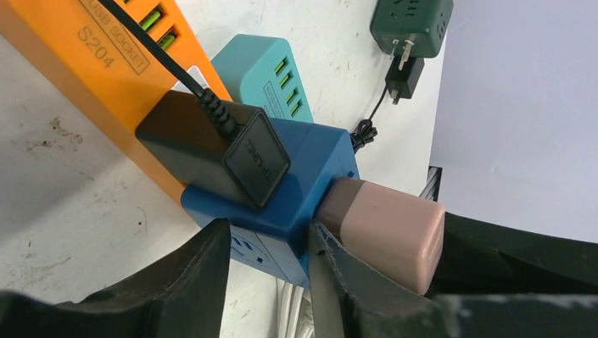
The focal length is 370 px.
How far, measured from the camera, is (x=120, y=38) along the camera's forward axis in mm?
130

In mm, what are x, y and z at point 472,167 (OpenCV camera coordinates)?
(344, -3, 750)

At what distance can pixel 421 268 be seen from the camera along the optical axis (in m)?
0.131

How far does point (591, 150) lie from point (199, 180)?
2.297 ft

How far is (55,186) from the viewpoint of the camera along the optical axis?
0.487 ft

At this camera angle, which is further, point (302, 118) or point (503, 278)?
point (302, 118)

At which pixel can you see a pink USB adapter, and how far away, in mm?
(384, 230), 132 mm

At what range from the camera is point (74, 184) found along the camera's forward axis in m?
0.155

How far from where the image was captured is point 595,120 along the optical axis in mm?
600

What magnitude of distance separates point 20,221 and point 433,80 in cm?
56.9

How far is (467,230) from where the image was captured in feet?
0.523

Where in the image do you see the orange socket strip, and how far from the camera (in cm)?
(66, 52), 11.8 cm

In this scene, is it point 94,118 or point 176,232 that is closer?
point 94,118

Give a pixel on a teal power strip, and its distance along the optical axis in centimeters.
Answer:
(260,69), 19.5 centimeters

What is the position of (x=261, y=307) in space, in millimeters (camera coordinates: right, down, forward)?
(-33, 121, 315)

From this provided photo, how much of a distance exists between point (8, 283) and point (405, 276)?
0.158 m

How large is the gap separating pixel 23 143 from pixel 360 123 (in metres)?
0.311

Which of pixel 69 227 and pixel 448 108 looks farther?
pixel 448 108

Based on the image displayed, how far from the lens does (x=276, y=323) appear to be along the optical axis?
344 mm

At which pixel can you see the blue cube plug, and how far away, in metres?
[308,171], 0.148 metres

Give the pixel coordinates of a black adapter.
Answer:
(215,146)

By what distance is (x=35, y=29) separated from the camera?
0.110 meters
